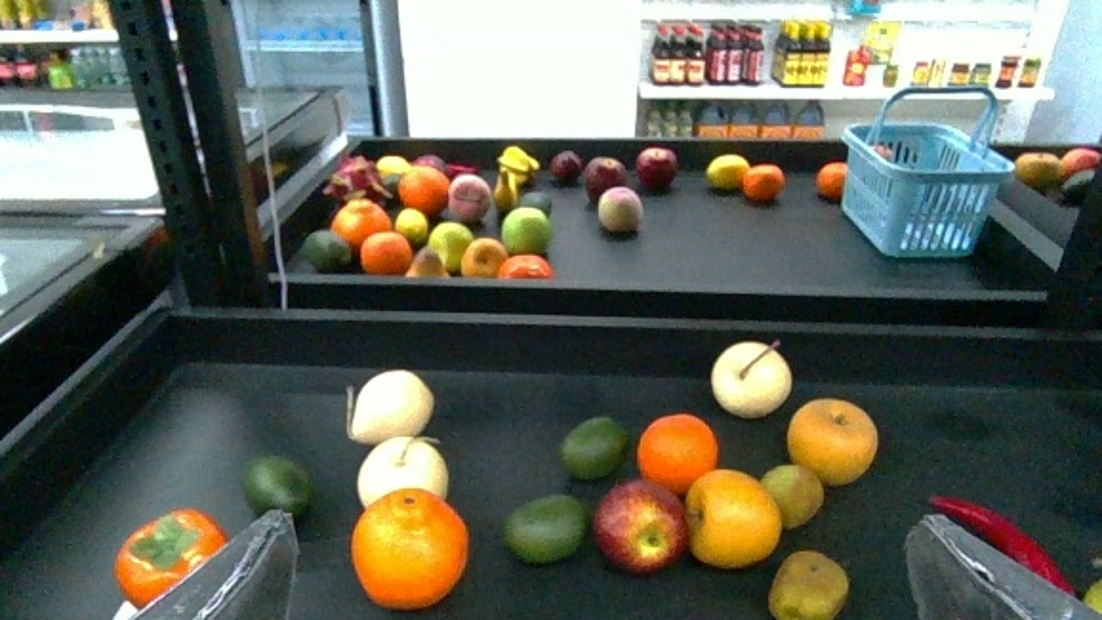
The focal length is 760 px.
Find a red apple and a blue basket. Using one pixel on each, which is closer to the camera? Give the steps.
Red apple: pixel (639, 516), depth ≈ 67.1 cm
Blue basket: pixel (919, 205), depth ≈ 137.2 cm
Comparison: 67.1 < 137.2
Closer: red apple
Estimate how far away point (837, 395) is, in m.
0.95
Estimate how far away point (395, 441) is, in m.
0.75
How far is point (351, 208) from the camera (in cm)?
142.5
